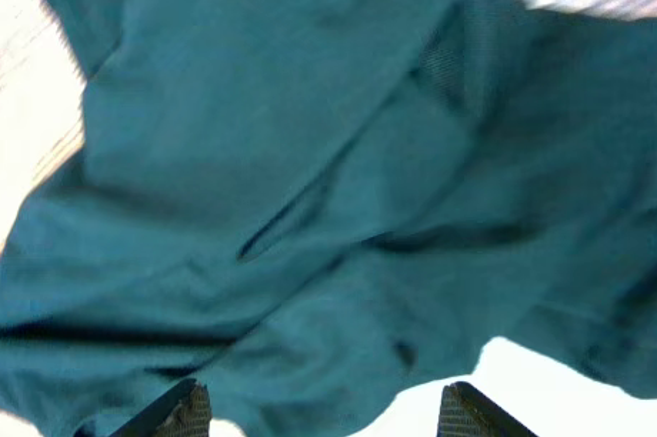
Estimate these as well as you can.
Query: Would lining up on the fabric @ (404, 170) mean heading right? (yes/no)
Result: Yes.
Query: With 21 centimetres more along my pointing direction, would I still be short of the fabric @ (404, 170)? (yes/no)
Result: No.
